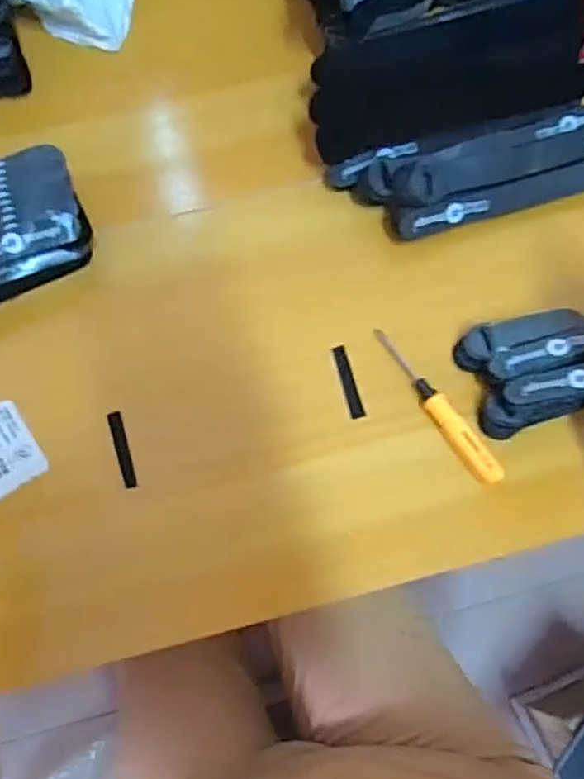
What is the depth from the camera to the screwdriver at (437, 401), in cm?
42.5
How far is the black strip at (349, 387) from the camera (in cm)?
44.1
